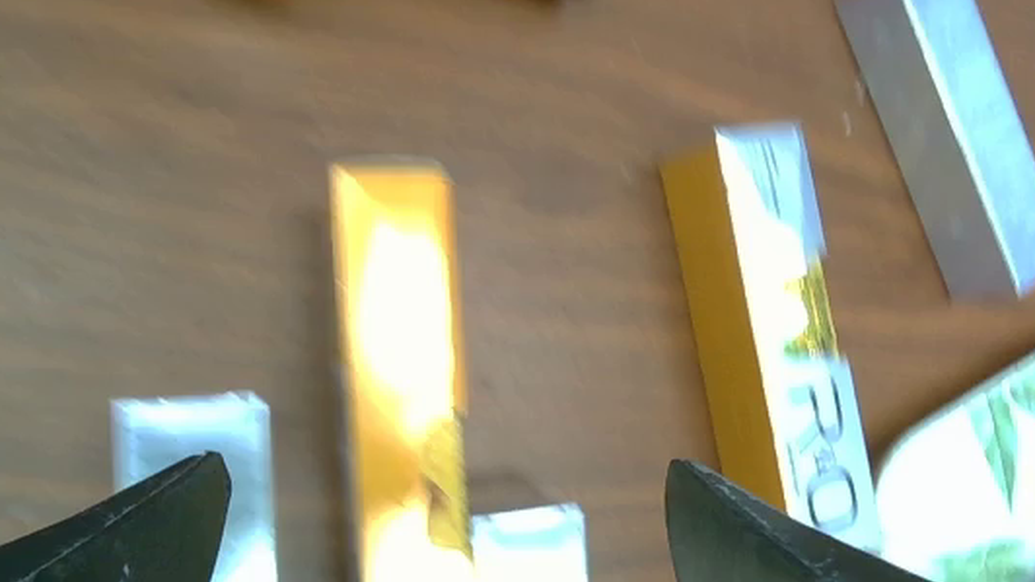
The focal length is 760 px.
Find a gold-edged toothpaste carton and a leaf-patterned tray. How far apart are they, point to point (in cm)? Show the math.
Gold-edged toothpaste carton: at (742, 203), depth: about 31.0 cm
Leaf-patterned tray: at (985, 493), depth: about 39.6 cm
Offset in the image plane: about 20.9 cm
Depth offset = 39.6 - 31.0 = 8.6 cm
Distance = sqrt(offset in the image plane^2 + depth offset^2) = sqrt(20.9^2 + 8.6^2) = 22.6 cm
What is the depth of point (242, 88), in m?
0.286
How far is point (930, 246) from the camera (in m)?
0.396
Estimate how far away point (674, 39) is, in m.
0.351
